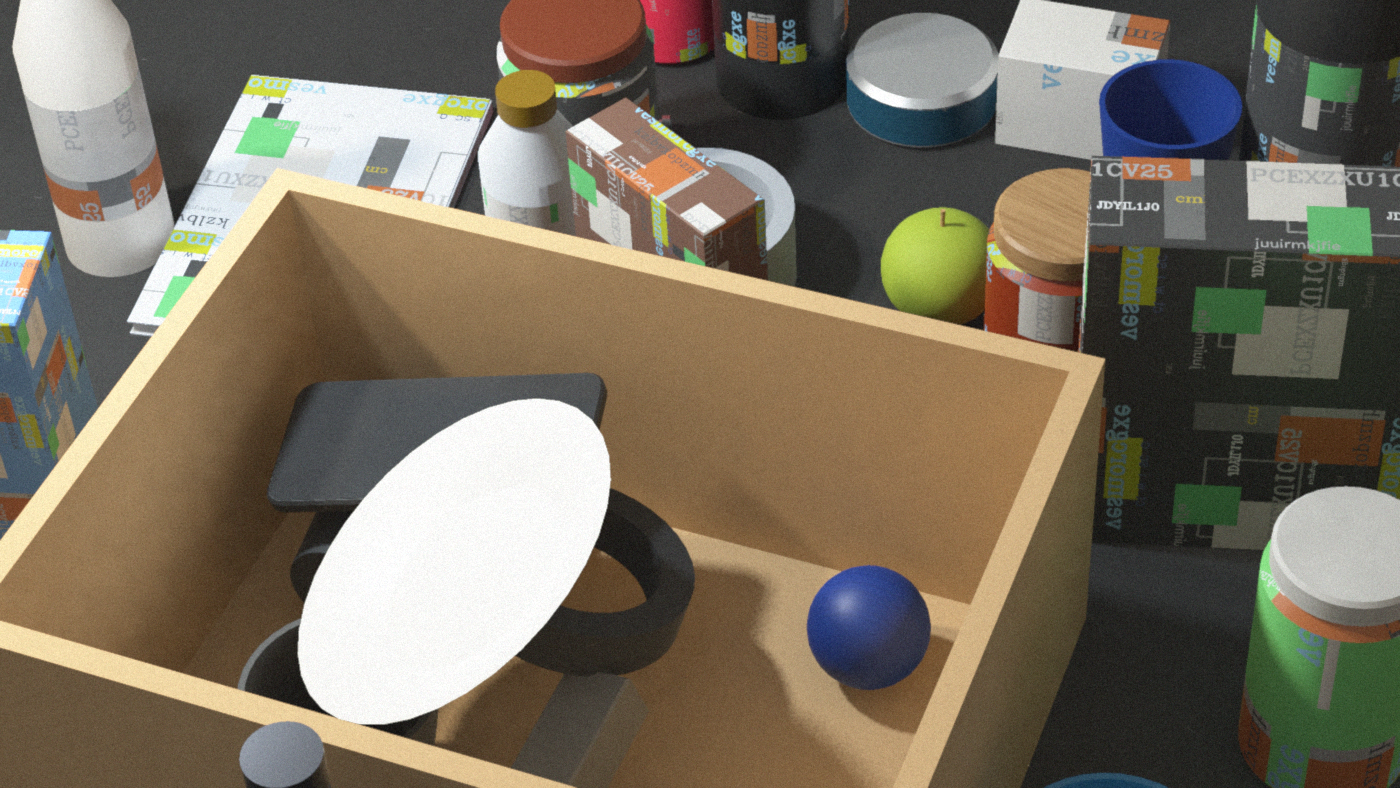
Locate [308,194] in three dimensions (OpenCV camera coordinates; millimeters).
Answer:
(-182, -93, 1354)

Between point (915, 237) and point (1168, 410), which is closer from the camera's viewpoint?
point (1168, 410)

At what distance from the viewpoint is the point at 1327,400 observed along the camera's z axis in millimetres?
1323

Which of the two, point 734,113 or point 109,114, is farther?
point 734,113

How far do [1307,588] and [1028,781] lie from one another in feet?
0.571

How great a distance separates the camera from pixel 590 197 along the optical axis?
1.388 m

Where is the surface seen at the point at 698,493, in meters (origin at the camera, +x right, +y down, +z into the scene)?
(-0.001, 0.048, 1.396)

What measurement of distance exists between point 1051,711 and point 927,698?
0.057 metres

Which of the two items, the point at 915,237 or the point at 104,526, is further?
the point at 915,237

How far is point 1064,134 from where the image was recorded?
5.247ft

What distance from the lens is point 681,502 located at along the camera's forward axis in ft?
4.611

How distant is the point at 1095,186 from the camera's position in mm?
1298

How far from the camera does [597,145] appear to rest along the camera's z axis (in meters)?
1.365

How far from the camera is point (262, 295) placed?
135.6cm

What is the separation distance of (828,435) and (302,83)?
0.484m

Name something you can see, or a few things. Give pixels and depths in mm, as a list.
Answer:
- ball [868,627]: 1305 mm
- plate [454,561]: 1272 mm

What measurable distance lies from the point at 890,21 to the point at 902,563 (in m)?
0.396

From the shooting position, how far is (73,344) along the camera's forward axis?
4.347ft
